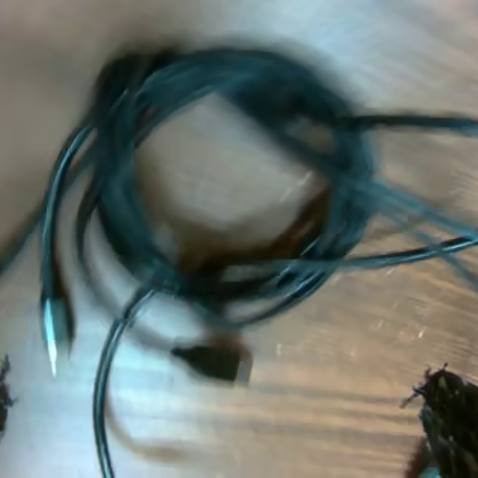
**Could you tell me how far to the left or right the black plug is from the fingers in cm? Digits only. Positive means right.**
0.2

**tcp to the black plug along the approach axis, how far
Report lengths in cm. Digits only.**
8.5

